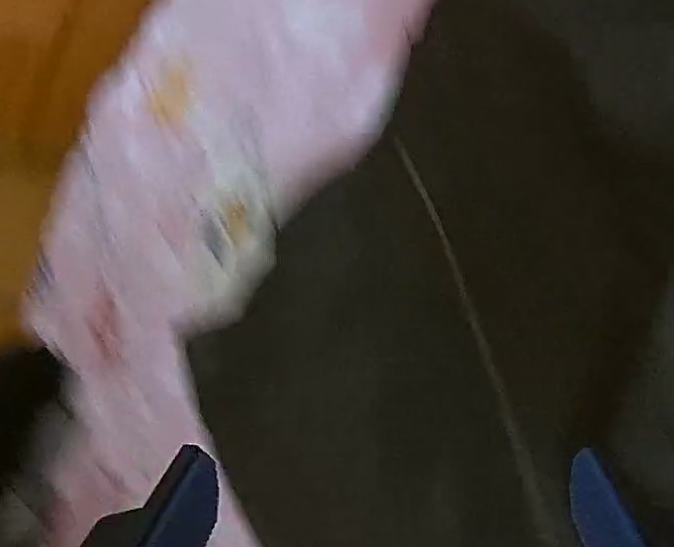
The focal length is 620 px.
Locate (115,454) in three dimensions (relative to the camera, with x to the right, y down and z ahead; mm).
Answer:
(-311, 247, 806)

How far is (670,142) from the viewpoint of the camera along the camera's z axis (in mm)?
235

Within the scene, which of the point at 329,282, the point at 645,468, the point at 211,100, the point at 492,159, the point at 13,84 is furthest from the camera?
the point at 13,84

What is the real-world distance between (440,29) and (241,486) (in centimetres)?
37.7

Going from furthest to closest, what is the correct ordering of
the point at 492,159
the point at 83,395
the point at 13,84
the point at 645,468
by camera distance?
the point at 13,84 → the point at 83,395 → the point at 492,159 → the point at 645,468

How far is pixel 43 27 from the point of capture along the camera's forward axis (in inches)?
55.11

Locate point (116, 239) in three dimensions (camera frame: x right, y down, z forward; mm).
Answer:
(-314, -49, 854)

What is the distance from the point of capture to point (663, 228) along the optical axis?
0.789 feet

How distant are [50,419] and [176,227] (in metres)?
0.572

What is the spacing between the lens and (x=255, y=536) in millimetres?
468

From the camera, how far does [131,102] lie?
2.874ft

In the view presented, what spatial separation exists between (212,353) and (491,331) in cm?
31.3

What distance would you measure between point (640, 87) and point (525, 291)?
0.372 ft

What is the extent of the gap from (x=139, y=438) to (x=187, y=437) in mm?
143

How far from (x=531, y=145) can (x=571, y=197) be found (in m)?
0.036

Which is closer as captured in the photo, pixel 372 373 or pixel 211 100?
pixel 372 373

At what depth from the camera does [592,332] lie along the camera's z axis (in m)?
0.268

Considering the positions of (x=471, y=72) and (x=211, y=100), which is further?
(x=211, y=100)

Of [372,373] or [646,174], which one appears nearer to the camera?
[646,174]

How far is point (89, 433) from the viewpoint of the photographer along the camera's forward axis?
91.0 centimetres

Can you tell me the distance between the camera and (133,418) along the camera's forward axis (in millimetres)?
756

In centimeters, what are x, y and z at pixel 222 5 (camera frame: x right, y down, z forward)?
(-13.5, -30.6, 66.4)

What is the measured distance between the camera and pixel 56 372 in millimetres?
1083
